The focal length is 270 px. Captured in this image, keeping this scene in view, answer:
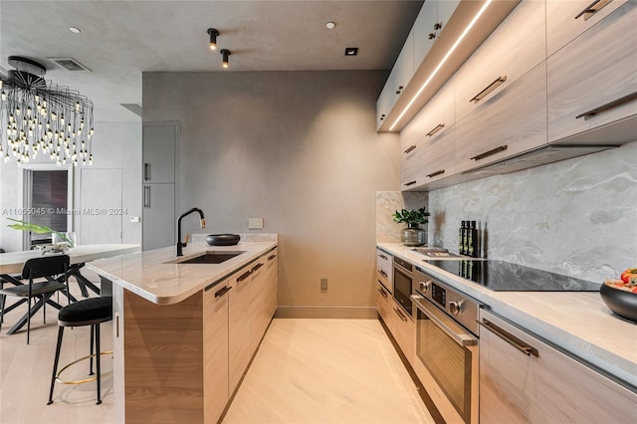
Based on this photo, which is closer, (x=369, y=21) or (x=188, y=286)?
(x=188, y=286)

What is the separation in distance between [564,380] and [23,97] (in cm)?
514

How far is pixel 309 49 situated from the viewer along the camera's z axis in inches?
112

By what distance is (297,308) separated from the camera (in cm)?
324

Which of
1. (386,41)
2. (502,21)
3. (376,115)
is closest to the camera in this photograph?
(502,21)

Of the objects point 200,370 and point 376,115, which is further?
point 376,115

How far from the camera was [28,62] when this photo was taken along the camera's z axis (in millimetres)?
3014

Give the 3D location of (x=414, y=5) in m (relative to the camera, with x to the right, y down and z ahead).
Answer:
(0.78, -1.68, 2.24)

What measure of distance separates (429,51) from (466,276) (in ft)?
4.48

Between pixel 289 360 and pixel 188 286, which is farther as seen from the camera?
pixel 289 360

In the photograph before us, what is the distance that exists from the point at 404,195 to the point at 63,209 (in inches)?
235

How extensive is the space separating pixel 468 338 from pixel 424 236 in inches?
82.4

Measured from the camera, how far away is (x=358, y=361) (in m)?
2.27

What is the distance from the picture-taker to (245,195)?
130 inches

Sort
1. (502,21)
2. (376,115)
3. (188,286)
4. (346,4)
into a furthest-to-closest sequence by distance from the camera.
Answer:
(376,115) → (346,4) → (502,21) → (188,286)

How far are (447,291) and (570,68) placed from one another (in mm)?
1034

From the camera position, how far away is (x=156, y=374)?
1.25 m

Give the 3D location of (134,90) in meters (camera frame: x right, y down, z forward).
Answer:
(-2.52, -1.68, 3.78)

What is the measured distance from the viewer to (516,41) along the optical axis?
1291mm

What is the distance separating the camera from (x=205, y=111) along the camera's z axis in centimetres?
331

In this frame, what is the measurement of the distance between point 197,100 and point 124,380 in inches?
118

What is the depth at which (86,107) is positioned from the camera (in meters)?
4.30

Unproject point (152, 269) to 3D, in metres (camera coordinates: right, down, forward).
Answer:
(-0.90, 0.31, 1.50)
